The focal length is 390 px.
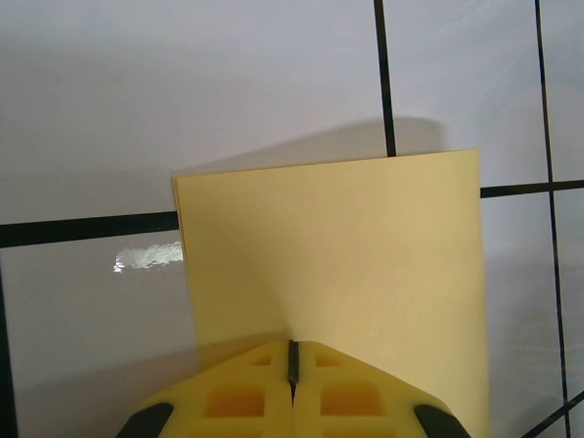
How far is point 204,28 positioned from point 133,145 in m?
0.03

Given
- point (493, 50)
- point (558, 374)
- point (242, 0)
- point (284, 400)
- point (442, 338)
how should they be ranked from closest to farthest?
point (284, 400)
point (242, 0)
point (442, 338)
point (493, 50)
point (558, 374)

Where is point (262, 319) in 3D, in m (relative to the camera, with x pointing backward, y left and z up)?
(-0.092, 0.007, -0.024)

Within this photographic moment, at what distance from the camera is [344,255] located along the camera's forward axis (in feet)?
0.34

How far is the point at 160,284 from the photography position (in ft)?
0.26

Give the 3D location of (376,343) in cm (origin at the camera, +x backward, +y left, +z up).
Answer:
(-10.9, -2.4, -3.5)

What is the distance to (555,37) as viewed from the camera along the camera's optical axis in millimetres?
179

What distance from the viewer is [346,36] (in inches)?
4.32

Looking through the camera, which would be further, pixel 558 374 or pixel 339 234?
pixel 558 374

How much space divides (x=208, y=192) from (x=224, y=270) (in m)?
0.02

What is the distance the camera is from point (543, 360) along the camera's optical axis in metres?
0.17

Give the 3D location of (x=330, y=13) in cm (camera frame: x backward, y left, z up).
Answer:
(-10.7, -1.1, 5.7)

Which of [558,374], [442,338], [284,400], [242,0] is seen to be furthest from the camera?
[558,374]

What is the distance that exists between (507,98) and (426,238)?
0.08 m

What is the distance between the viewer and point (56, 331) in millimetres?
70

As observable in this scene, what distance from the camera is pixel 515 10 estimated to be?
0.16 meters

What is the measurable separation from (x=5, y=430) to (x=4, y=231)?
0.112ft

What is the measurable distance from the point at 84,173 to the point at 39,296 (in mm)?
24

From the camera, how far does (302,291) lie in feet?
0.32

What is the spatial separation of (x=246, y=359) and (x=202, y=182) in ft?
0.13

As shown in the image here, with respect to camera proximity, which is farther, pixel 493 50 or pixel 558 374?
pixel 558 374

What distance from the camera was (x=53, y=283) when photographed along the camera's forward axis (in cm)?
7.0

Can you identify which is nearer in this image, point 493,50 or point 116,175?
point 116,175
